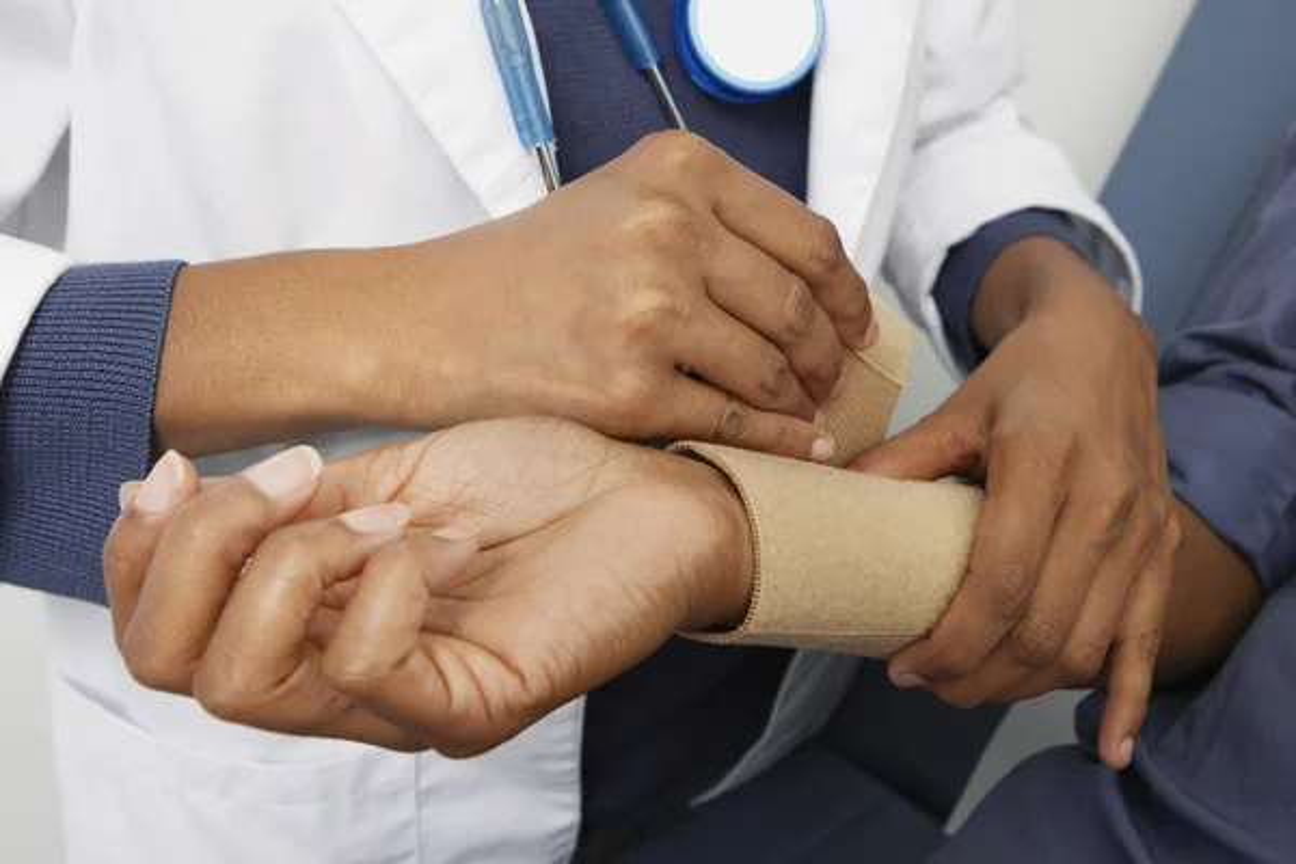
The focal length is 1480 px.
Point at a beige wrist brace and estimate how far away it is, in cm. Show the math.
Position in the image: (849, 525)
Opposite edges: (828, 646), (880, 305)
Size in pixels = √((880 - 828)² + (646 - 305)²) = 345 px
True size ≈ 10.5 cm
Depth = focal length × true size / size in pixels = 1480 × 10.5 / 345 = 45.0 cm
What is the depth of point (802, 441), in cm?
46.9
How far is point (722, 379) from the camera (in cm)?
43.8
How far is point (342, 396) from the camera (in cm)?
42.4
